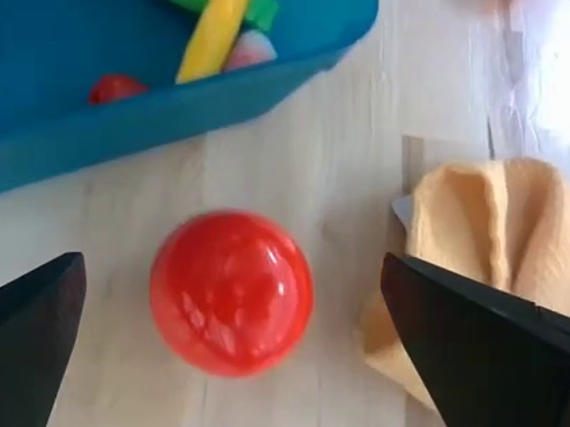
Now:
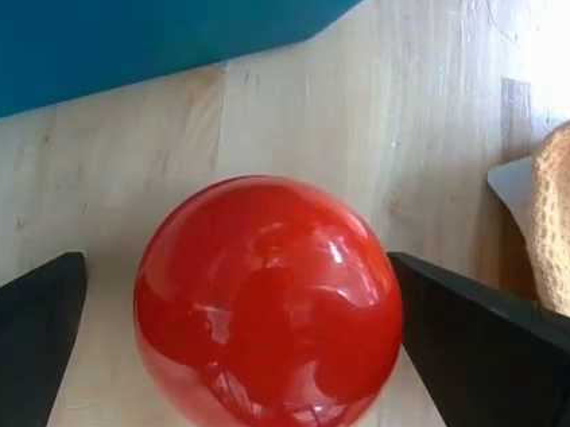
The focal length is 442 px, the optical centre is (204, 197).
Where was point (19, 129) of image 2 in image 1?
[71, 183]
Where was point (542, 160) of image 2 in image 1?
[418, 194]
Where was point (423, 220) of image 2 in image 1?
[346, 236]
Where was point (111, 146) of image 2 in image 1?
[130, 192]
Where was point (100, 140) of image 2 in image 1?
[123, 188]
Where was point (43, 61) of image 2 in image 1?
[93, 146]
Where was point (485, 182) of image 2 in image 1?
[391, 209]
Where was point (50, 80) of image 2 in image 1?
[94, 154]
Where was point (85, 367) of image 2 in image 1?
[116, 338]
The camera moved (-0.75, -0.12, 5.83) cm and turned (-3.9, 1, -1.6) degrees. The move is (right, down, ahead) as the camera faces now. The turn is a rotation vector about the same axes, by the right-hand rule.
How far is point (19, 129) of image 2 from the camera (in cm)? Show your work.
Match in image 1: (71, 183)
Lens distortion: small
Without the rotation = (71, 183) rotated by (3.9, -1, 1.6) degrees = (63, 149)
Shift in x = 63 - 19 = 44 px
Pixels from centre = 63 - 204 = -141 px
Depth = (focal length · move right - pixels from centre · move ahead) / shift = (442 · (-0.75) - (-141) · 5.83) / 44 = (-331.5 - (-822.03)) / 44 = 490.53 / 44 = 11.1 cm
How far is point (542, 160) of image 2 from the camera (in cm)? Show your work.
Match in image 1: (418, 194)
Lens distortion: small
Without the rotation = (418, 194) rotated by (3.9, -1, 1.6) degrees = (409, 170)
Shift in x = 409 - 542 = -133 px
Pixels from centre = 409 - 204 = 205 px
Depth = (focal length · move right - pixels from centre · move ahead) / shift = (442 · (-0.75) - 205 · 5.83) / (-133) = (-331.5 - 1195.15) / (-133) = -1526.65 / (-133) = 11.5 cm
